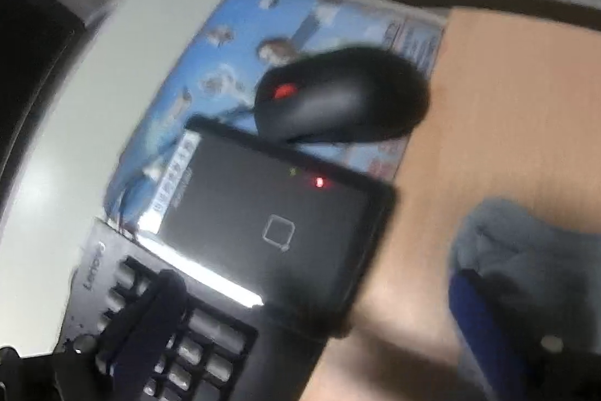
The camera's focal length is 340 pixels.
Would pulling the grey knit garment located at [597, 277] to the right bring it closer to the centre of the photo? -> No.
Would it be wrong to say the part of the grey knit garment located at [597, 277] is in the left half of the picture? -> Yes.
